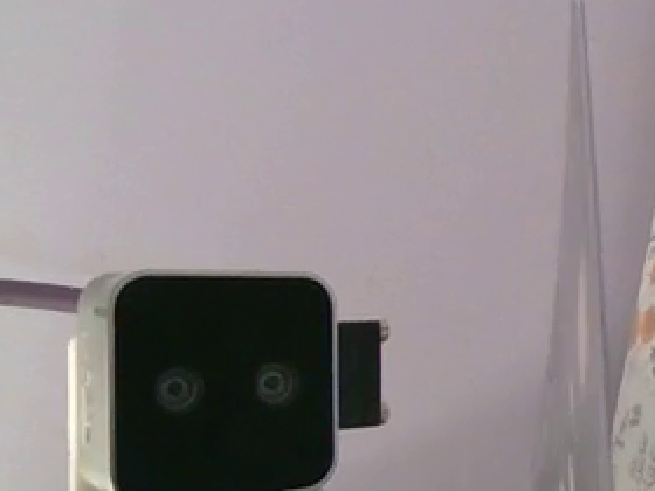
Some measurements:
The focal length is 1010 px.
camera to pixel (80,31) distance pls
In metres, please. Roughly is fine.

Approx. 0.73 m

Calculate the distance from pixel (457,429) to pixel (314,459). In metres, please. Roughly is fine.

Approx. 0.56 m

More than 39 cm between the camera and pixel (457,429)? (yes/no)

Yes

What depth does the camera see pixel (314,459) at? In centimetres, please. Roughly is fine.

Approx. 20 cm

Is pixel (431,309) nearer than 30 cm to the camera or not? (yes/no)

No

